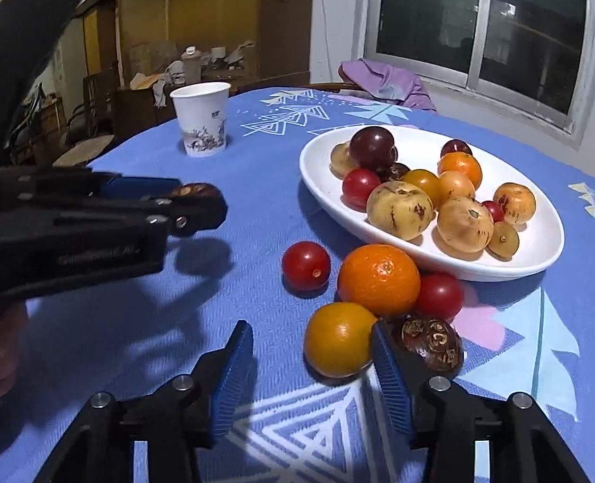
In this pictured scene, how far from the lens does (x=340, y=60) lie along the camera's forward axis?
1.254 meters

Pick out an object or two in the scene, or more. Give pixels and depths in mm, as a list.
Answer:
- small orange [341, 346]: 120 mm
- red tomato [439, 296]: 149 mm
- white plate [544, 234]: 195 mm

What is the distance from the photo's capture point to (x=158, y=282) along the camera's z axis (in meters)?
0.185

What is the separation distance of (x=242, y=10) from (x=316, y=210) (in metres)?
1.206

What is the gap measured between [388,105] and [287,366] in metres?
0.539

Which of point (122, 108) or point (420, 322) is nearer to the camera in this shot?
point (420, 322)

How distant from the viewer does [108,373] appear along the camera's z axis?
130mm

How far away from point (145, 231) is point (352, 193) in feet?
0.562

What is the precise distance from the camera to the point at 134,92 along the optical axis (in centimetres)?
126.4

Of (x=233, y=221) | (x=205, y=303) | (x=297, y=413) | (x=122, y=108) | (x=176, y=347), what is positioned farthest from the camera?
(x=122, y=108)

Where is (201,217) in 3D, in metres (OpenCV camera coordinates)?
(-0.049, -0.013, 0.142)

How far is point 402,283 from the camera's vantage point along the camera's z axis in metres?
0.138

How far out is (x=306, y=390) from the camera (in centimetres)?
13.3

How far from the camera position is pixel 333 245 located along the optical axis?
0.215m

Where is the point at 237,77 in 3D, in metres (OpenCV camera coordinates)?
(-0.270, -0.718, 1.116)

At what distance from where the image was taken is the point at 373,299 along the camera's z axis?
0.139 m

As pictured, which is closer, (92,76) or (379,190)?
(379,190)

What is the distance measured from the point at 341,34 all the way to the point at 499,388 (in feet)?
4.978
